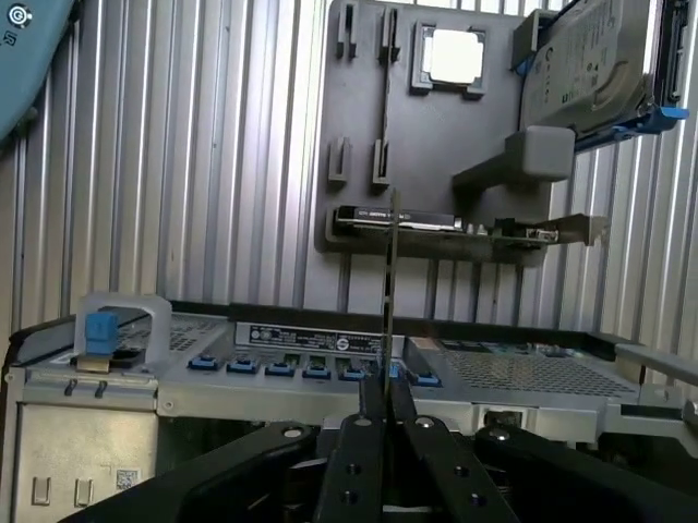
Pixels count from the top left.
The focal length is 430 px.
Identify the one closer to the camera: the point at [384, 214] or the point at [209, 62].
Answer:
the point at [384, 214]
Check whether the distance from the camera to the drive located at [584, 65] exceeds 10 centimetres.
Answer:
yes
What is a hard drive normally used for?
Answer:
Storing computer data
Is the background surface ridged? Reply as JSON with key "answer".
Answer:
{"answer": "yes"}
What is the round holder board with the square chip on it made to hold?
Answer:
The board is roughly rectangular, not round, and it has slots and holders for computer parts.
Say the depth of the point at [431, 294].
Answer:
38.6 centimetres
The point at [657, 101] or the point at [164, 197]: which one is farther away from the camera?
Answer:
the point at [164, 197]
